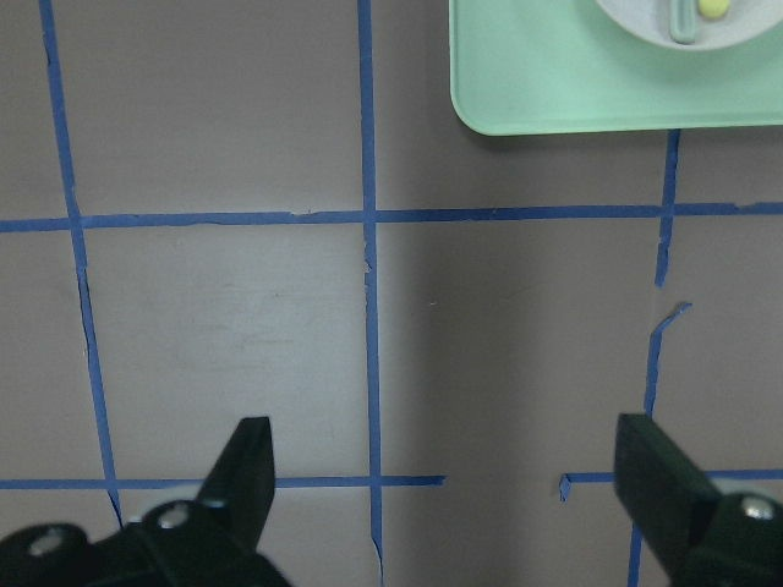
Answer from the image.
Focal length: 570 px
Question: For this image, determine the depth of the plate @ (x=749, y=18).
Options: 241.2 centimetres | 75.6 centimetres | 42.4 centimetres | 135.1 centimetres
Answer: 42.4 centimetres

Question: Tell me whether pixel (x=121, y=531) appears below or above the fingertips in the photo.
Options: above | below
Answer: below

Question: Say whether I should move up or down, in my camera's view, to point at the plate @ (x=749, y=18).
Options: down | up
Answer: up

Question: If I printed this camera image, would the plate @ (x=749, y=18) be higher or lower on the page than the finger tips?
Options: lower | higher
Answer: higher

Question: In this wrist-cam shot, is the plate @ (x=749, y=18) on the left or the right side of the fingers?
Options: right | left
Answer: right

